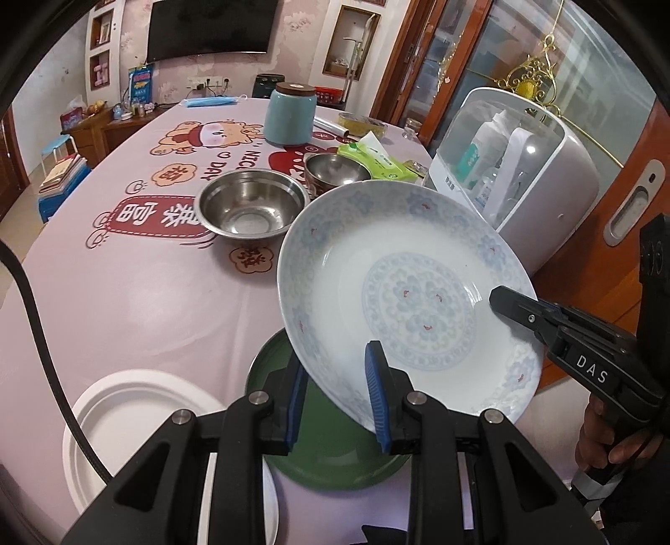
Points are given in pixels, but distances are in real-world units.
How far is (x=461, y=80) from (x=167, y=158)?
2.708 ft

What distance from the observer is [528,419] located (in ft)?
0.854

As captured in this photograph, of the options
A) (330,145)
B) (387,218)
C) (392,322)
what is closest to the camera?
(392,322)

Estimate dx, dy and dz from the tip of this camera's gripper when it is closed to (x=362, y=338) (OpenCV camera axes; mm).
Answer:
(15, -6, 4)

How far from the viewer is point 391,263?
16.4 centimetres

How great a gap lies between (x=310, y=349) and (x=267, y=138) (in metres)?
0.537

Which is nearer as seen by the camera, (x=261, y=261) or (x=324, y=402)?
(x=324, y=402)

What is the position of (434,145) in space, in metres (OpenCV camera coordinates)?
(0.331, -0.461, 0.717)

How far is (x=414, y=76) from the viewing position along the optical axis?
879mm

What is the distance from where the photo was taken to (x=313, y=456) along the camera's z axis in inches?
7.58

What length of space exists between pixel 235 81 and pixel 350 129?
1.697 meters

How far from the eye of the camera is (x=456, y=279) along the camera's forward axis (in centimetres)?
17.1

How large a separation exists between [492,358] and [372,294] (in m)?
0.092

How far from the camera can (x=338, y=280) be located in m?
0.149

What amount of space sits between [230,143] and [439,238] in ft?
1.666

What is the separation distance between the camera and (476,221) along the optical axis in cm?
17.6

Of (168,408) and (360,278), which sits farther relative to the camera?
(168,408)

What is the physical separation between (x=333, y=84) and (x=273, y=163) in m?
1.635

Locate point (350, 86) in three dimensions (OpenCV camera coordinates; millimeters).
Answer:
(118, -1438, 1473)

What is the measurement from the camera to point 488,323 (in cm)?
15.5

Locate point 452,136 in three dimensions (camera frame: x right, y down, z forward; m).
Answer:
(0.214, -0.268, 0.374)

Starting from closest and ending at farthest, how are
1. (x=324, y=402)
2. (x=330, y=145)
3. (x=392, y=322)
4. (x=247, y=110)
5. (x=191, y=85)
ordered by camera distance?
(x=392, y=322) → (x=324, y=402) → (x=330, y=145) → (x=247, y=110) → (x=191, y=85)

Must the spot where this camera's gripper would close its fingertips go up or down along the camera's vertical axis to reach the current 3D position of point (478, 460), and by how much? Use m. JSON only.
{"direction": "down", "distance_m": 0.018}

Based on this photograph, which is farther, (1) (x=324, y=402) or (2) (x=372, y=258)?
(1) (x=324, y=402)

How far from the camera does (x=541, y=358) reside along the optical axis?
4.77 inches

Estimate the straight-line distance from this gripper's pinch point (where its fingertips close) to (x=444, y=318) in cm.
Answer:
7.5

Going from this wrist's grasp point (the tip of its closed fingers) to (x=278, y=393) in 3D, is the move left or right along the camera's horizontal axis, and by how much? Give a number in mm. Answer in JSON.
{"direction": "left", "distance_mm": 19}
